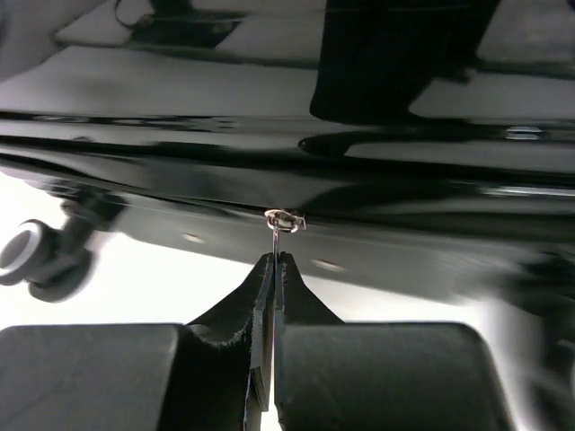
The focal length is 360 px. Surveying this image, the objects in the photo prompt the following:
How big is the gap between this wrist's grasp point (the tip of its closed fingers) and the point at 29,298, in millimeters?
273

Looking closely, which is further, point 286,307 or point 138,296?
point 138,296

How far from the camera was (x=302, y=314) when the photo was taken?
0.086 metres

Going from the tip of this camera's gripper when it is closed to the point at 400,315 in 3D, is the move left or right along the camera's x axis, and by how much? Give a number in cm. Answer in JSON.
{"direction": "right", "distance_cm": 7.3}

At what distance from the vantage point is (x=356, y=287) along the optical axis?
0.228m

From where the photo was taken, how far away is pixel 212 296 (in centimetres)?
25.8

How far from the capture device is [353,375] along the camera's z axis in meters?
0.031

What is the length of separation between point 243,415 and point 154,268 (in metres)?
0.242

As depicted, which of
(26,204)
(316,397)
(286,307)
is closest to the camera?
(316,397)

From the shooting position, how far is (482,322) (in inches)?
7.91

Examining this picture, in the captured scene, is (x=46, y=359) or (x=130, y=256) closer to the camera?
(x=46, y=359)

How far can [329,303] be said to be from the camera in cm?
22.7

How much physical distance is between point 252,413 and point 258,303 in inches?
1.11

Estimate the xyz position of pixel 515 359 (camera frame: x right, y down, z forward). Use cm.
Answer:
(12.0, 7.5, 18.6)

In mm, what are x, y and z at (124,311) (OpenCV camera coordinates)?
(-127, 72, 271)

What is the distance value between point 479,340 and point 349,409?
0.049ft

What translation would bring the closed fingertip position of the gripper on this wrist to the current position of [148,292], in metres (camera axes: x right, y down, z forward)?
(-0.104, 0.038, 0.125)

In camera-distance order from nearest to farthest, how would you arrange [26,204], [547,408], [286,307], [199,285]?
[286,307]
[547,408]
[199,285]
[26,204]

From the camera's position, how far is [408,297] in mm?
219

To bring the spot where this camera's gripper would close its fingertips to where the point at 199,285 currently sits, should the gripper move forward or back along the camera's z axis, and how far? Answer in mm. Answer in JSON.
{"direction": "forward", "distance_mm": 116}

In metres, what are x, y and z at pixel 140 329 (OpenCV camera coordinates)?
(-0.014, 0.011, 0.034)

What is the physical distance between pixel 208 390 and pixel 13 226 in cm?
41.1

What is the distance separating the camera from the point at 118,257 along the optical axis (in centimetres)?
30.2

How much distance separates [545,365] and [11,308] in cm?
39.0

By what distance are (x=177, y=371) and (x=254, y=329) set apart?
0.145 ft

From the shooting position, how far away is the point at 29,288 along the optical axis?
1.006 ft

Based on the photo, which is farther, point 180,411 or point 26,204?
point 26,204
